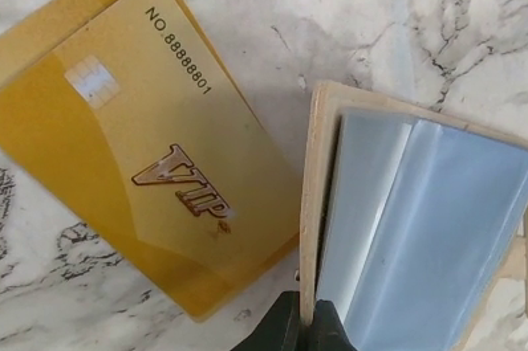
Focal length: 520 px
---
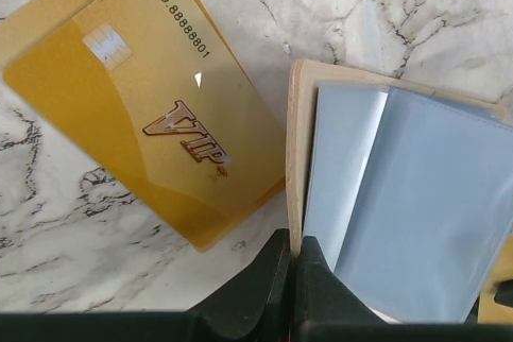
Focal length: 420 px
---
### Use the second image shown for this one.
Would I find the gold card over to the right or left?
left

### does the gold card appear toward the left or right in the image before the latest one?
left

